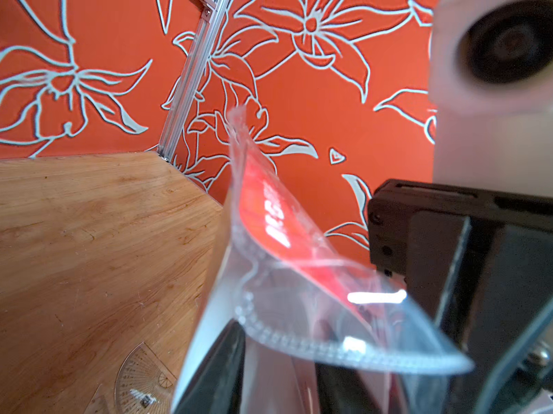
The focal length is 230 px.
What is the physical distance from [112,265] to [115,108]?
0.357 m

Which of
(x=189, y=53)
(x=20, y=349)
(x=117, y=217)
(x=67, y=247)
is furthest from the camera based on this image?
(x=189, y=53)

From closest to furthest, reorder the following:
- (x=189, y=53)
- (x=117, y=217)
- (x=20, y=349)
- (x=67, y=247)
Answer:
(x=20, y=349)
(x=67, y=247)
(x=117, y=217)
(x=189, y=53)

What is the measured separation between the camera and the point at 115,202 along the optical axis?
43.5 cm

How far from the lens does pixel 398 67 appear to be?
0.476 m

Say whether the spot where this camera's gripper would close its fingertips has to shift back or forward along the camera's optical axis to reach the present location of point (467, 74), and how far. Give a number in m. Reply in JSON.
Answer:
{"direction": "back", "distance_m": 0.017}

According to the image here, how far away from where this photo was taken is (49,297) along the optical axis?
27.2 centimetres

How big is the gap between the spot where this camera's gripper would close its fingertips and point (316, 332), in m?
0.020

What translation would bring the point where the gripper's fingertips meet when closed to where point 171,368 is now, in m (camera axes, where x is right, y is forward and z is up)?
(-0.125, 0.184, -0.131)

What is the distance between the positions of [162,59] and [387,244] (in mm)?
631

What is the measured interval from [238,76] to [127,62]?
248 millimetres

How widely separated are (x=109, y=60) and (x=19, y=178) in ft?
0.836

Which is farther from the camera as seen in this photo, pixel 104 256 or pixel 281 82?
pixel 281 82

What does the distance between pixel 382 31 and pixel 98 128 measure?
638mm

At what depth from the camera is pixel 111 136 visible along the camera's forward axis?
544 millimetres

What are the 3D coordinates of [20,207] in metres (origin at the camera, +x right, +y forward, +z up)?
(-0.365, 0.334, -0.001)

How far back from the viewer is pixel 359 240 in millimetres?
592

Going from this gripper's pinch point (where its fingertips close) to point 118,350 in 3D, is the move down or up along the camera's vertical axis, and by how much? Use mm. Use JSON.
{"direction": "down", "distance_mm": 105}

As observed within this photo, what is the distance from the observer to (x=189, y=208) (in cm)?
53.7

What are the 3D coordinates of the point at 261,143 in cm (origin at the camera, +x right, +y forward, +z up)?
(-3.9, 61.9, 16.0)

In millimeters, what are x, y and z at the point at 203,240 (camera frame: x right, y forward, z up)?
(-149, 478, -64)

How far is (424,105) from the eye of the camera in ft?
1.560

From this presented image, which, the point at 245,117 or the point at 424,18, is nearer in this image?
the point at 424,18

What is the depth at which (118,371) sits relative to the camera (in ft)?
0.834

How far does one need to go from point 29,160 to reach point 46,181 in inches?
2.36

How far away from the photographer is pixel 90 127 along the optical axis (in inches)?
19.47

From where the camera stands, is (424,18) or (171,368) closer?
(171,368)
